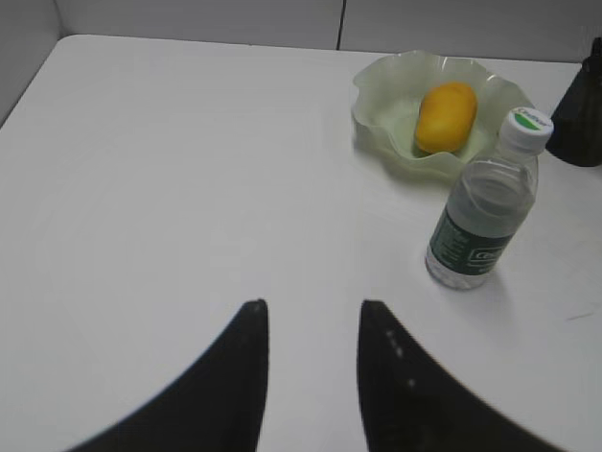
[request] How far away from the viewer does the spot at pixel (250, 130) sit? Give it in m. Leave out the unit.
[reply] 0.556
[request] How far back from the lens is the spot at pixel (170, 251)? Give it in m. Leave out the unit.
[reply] 0.431
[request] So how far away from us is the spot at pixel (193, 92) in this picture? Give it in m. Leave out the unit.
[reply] 0.596
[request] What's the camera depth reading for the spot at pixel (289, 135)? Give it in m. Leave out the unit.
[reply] 0.555
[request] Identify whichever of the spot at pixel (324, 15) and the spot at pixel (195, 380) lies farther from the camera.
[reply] spot at pixel (324, 15)
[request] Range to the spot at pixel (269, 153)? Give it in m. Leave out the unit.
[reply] 0.531
